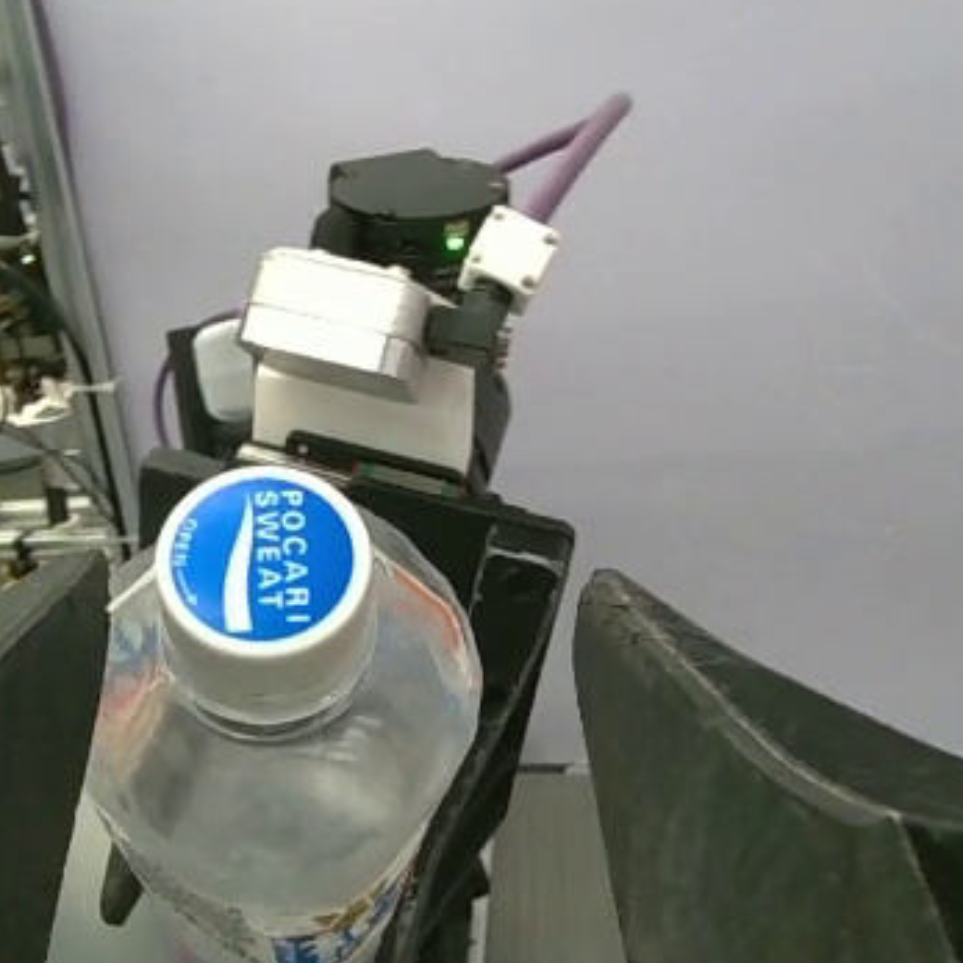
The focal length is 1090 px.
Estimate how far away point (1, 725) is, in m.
0.10
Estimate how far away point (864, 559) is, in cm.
82.2
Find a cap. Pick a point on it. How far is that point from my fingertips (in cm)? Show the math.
Where the fingertips would meet: at (336, 580), depth ≈ 14.9 cm
Cap: at (265, 564), depth ≈ 14.4 cm
Ahead = object depth - fingertip depth = 14.4 - 14.9 = -0.5 cm
Right of the fingertips ≈ -0.9 cm
Down from the fingertips ≈ -0.3 cm
Total distance = √(ahead² + right² + down²) = √((-0.5)² + (-0.9)² + (-0.3)²) = 1.1 cm
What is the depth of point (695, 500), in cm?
83.1
